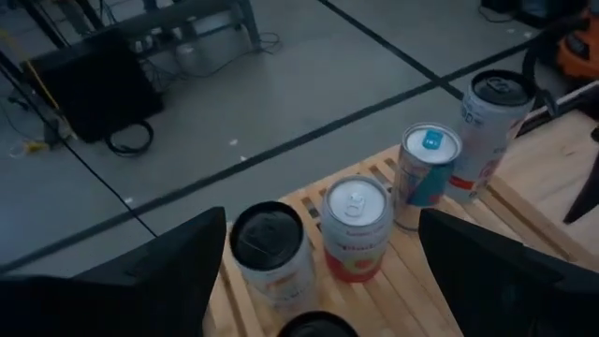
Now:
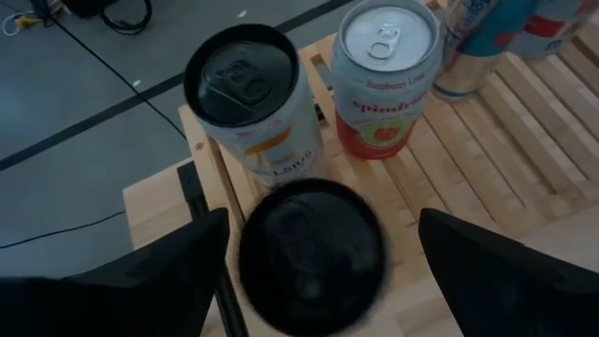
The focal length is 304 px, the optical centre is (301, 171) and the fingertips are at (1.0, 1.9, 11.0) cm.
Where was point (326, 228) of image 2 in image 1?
out of view
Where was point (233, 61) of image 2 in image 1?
[261, 225]
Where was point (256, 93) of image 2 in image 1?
[277, 247]
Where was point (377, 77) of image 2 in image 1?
[353, 229]
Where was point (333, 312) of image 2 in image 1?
out of view
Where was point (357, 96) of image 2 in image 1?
[340, 240]
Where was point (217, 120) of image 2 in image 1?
[252, 266]
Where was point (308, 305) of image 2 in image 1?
out of view
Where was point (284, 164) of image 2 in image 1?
[292, 292]
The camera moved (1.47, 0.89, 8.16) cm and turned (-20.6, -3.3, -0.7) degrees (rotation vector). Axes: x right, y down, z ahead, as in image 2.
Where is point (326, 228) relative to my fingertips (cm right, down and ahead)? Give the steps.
In image 1: out of view, so can't triangulate
Depth by eye ~ 10.1 cm
Right of the camera = (x - centre x) * depth / focal length = (326 - 301) * 10.1 / 304 = 0.8 cm
Down from the camera = (y - centre y) * depth / focal length = (228 - 171) * 10.1 / 304 = 1.9 cm
From the fingertips = (right, down, depth) - fingertips = (0.8, 1.9, 10.1) - (1.0, 1.9, 11.0) = (-0.2, 0.0, -0.9) cm
Between the fingers? yes
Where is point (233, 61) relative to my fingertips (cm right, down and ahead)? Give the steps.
In image 1: (261, 225)
Lens distortion: small
With the camera's turn undone = (261, 225) rotated by (20.6, 3.3, 0.7) degrees = (279, 114)
Disparity in y = 114 - 61 = 53 px
Pixels from centre = 114 - 171 = -57 px
Depth = (focal length * move down - pixels from centre * move ahead) / disparity = (304 * 0.89 - (-57) * 8.16) / 53 = (270.56 - (-465.12)) / 53 = 735.68 / 53 = 13.9 cm
Right of the camera = (x - centre x) * depth / focal length = (233 - 301) * 13.9 / 304 = -3.1 cm
Down from the camera = (y - centre y) * depth / focal length = (61 - 171) * 13.9 / 304 = -5.0 cm
From the fingertips = (right, down, depth) - fingertips = (-3.1, -5.0, 13.9) - (1.0, 1.9, 11.0) = (-4.1, -6.9, 2.9) cm
Between the fingers? no
